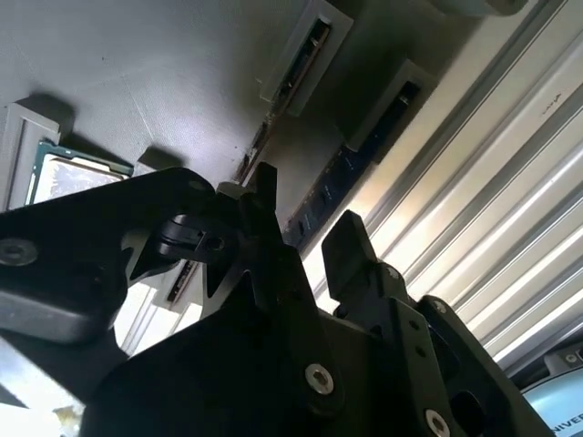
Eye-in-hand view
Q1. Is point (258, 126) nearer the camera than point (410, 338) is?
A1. nope

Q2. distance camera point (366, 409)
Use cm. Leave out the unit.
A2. 6.9

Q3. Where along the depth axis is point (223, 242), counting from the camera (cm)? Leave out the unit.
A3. 10.6

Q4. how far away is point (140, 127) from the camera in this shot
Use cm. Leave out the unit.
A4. 14.7

